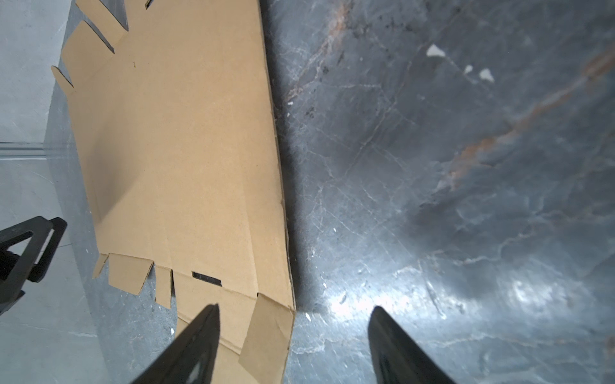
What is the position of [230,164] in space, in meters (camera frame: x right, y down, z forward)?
(-0.055, -0.023, 0.184)

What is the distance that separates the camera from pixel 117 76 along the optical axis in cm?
28.6

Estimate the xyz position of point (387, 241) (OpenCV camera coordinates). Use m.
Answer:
(0.056, 0.028, 0.129)

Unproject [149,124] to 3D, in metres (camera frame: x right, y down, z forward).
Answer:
(-0.173, -0.076, 0.256)

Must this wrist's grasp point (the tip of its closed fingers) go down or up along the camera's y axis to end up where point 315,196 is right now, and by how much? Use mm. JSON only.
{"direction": "up", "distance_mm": 48}

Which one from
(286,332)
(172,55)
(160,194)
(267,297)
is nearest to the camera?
(286,332)

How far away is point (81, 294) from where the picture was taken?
642 mm

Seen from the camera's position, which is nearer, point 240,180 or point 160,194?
point 240,180

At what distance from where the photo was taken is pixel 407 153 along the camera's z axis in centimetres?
11.7

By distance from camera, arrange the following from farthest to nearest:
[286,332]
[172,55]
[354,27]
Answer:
[172,55] → [286,332] → [354,27]

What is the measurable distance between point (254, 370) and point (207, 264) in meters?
0.104

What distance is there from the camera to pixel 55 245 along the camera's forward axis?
0.945 feet

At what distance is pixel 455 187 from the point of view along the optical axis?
10.7cm

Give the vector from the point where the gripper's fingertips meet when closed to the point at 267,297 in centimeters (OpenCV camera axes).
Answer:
(-2.1, 3.0, 8.2)

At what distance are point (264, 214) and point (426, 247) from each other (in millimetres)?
110

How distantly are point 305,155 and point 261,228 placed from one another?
0.066 meters

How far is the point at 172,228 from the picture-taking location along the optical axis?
0.844 ft

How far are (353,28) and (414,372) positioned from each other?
14.8cm

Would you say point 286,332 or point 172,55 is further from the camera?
point 172,55

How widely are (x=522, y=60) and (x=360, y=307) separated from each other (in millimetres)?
144

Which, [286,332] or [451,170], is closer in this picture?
[451,170]

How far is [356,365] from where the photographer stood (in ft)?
0.501

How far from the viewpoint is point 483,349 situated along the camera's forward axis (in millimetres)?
110

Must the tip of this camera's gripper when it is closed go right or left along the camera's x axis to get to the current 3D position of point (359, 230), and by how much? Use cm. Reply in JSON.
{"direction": "right", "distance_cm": 4.2}

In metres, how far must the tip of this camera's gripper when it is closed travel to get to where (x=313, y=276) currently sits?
0.070

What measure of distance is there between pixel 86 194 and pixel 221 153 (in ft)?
1.439

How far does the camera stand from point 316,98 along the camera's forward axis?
141mm
